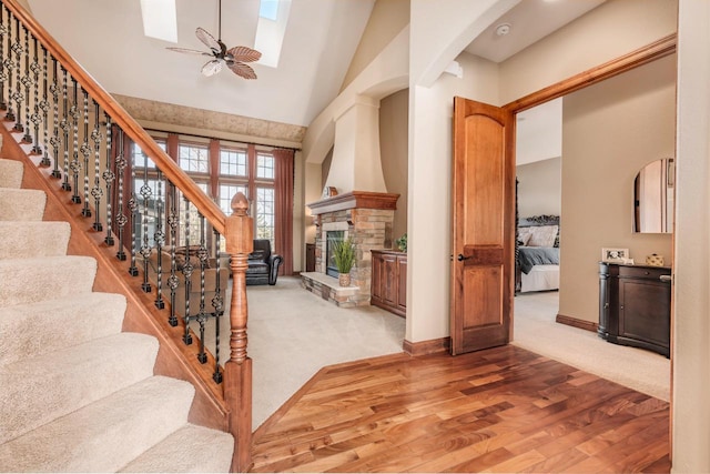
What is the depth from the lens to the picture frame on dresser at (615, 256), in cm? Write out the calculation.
Edge pixels: (601, 258), (632, 260)
Real size parallel to the image plane: about 33.0 cm
Apparent size = sqrt((632 - 601)^2 + (260 - 258)^2) = 31 px
Focal length: about 320 px
Distance = focal length * real size / apparent size = 320 * 33.0 / 31 = 340.6 cm
